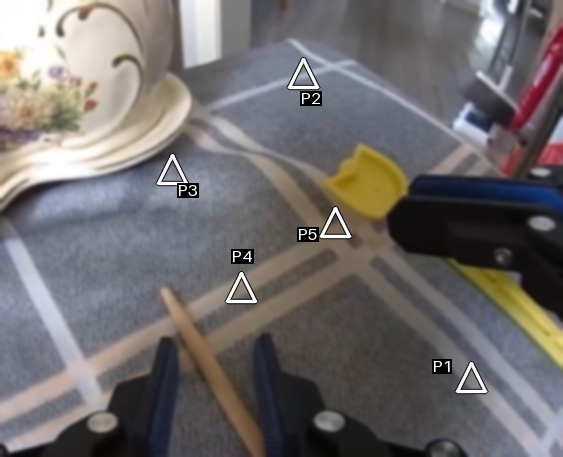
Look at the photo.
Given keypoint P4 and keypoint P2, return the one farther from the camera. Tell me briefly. Comparing keypoint P2 and keypoint P4, the more distant object is keypoint P2.
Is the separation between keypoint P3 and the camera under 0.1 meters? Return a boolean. false
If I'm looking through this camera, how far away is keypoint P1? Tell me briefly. Seen from the camera, keypoint P1 lies at a depth of 0.129 meters.
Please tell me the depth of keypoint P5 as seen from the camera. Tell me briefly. The distance between the lens and keypoint P5 is 0.168 meters.
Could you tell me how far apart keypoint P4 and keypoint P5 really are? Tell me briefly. Measured point to point, keypoint P4 and keypoint P5 are 0.053 meters apart.
